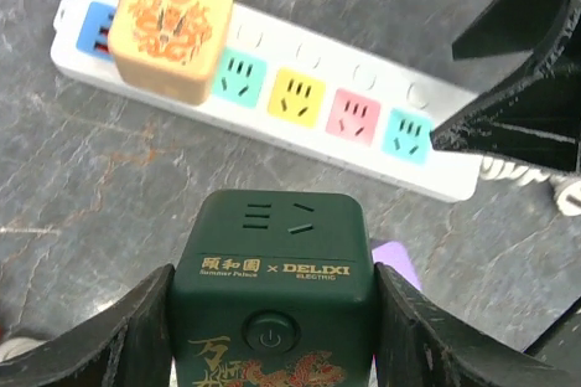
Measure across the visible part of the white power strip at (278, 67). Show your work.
Real size ≈ 8.2 cm
Opposite edges: (252, 137), (294, 24)
Apparent size = √((294 - 252)² + (137 - 24)²) = 121 px
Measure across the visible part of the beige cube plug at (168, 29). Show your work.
Real size ≈ 5.8 cm
Opposite edges: (115, 12), (223, 48)
Apparent size = √((223 - 115)² + (48 - 12)²) = 114 px
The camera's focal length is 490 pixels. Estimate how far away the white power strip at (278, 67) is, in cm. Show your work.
Depth = focal length × real size / apparent size = 490 × 8.2 / 121 = 33.2 cm
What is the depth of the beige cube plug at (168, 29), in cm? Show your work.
Depth = focal length × real size / apparent size = 490 × 5.8 / 114 = 24.9 cm
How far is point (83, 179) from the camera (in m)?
0.327
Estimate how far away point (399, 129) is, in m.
0.340
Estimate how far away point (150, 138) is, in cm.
33.6
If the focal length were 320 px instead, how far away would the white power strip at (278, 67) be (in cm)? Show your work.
Depth = focal length × real size / apparent size = 320 × 8.2 / 121 = 21.7 cm
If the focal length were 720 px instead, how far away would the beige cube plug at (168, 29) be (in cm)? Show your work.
Depth = focal length × real size / apparent size = 720 × 5.8 / 114 = 36.6 cm
